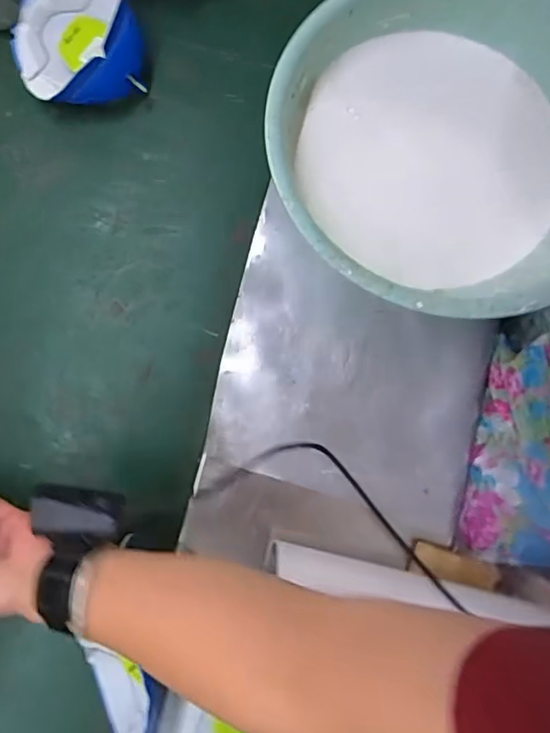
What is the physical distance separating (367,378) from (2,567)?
36.5 cm

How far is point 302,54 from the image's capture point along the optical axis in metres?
0.445

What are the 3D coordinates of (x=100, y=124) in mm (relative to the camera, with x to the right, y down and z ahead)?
(-202, -284, 556)

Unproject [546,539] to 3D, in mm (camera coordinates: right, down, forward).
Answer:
(215, 129, 563)

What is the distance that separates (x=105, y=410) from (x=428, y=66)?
18.84 inches

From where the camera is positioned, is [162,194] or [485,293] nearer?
[485,293]

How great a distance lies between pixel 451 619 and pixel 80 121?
1.810ft

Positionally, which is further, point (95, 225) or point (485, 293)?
point (95, 225)

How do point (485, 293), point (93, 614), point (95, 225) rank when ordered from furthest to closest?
point (95, 225)
point (485, 293)
point (93, 614)

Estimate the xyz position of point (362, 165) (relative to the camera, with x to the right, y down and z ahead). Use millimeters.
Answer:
(84, -209, 543)

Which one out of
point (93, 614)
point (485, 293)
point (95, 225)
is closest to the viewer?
point (93, 614)

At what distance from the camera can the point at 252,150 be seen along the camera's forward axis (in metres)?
0.583

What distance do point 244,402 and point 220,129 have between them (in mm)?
304

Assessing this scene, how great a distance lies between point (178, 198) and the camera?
1.872 ft

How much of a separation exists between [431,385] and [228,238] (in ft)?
0.804

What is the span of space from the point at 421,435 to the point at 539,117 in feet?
1.048

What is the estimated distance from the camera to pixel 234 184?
22.75 inches

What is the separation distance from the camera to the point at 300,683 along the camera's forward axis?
33.4cm

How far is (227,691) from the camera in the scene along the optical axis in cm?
36.2

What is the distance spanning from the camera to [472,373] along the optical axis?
1.899 ft

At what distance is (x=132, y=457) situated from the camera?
0.585 metres

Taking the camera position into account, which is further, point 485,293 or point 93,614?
point 485,293

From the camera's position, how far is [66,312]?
21.85 inches
